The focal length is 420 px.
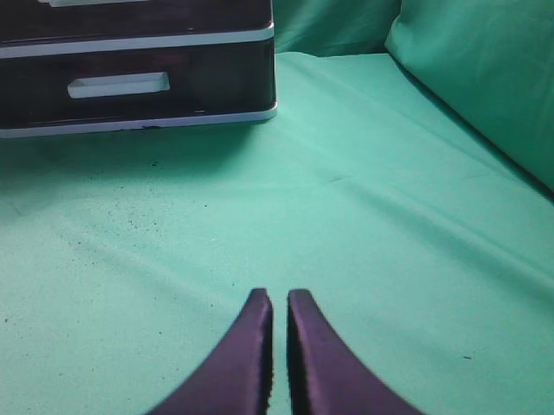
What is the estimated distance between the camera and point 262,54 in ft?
1.492

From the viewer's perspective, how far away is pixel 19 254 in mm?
337

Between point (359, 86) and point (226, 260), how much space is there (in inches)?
13.67

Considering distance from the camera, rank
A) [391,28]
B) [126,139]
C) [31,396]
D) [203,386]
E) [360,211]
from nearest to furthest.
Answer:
[203,386], [31,396], [360,211], [126,139], [391,28]

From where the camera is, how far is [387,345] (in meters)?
0.260

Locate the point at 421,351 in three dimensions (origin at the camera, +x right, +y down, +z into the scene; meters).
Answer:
(0.086, 0.096, 0.256)

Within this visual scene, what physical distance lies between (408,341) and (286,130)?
0.932 ft

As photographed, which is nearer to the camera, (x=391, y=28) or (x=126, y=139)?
(x=126, y=139)

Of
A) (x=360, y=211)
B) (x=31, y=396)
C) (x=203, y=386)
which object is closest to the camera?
(x=203, y=386)

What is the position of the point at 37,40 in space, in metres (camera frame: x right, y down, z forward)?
(-0.241, -0.152, 0.428)

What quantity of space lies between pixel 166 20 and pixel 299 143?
0.601 ft

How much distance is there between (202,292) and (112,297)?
0.206 feet

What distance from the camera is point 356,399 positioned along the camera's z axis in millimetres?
67

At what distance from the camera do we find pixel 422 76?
0.567m

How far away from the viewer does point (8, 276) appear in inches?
12.56

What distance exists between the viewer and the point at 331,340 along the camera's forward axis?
3.40 inches

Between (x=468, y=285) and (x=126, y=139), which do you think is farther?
(x=126, y=139)

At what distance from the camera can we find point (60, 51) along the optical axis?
434mm

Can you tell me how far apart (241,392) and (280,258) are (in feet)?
0.831

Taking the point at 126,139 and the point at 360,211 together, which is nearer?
the point at 360,211

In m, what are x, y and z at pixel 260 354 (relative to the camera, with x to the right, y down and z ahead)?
(-0.003, 0.031, 0.082)

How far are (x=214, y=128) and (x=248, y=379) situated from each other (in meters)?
0.441

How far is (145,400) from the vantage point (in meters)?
0.239
